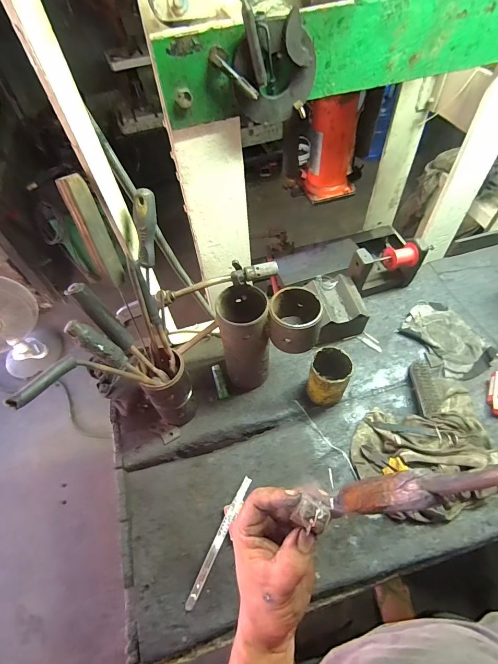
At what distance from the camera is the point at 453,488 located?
191 mm

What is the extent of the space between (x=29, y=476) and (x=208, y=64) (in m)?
1.715

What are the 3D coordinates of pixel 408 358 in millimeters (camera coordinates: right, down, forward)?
(356, 60, 752)

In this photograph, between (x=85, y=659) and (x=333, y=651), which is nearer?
(x=333, y=651)

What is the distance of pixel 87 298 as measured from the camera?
0.477 meters

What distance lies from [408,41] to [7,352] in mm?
2157

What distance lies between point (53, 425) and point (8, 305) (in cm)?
59.1

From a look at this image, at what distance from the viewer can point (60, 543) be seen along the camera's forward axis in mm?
1376

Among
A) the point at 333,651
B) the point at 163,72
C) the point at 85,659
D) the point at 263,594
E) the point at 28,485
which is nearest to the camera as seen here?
the point at 263,594

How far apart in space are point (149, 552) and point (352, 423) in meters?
0.438

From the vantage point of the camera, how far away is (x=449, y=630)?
34.9cm

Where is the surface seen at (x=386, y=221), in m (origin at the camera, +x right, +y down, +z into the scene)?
(0.542, -0.438, 1.332)

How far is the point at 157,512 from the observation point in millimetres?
610

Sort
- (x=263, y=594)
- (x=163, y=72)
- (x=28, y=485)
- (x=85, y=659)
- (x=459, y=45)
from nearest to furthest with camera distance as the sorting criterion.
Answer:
(x=263, y=594), (x=163, y=72), (x=459, y=45), (x=85, y=659), (x=28, y=485)

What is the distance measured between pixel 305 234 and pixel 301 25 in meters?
1.863

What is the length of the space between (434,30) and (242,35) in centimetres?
33.8

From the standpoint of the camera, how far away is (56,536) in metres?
1.392

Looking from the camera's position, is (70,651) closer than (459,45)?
No

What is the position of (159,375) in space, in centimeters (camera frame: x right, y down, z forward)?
(-15.5, 7.5, 58.6)

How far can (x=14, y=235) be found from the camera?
162.1cm

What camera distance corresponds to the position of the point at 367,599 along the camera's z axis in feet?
3.778

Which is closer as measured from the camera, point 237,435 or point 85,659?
point 237,435

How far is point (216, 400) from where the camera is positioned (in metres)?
0.714
